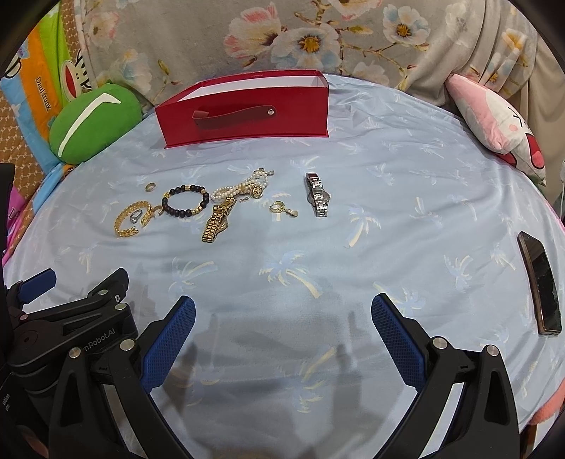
(1) As seen in the photo, which lies farther from the camera: the point at (401, 195) or the point at (292, 352)?
Solution: point at (401, 195)
(2) Let me check the distance from the point at (217, 348) to the point at (143, 249). Report lengths in centimetres. Roughly is fine.
Solution: 14
(3) The point at (403, 384) closer than the point at (143, 249)?
Solution: Yes.
(4) From where the camera stands, is the point at (456, 305) or the point at (259, 58) closer?
Solution: point at (456, 305)
(5) the depth at the point at (217, 348)? Report lengths in centimetres. Roughly is fine.
Solution: 14
(6) Work out how far the point at (403, 384) is from the point at (401, 195). Report lengths in centimetres. Roughly is fine.
Solution: 21
(7) How far from the point at (456, 305) is the point at (292, 352)? Report lengths in centimetres. Roughly is fine.
Solution: 15
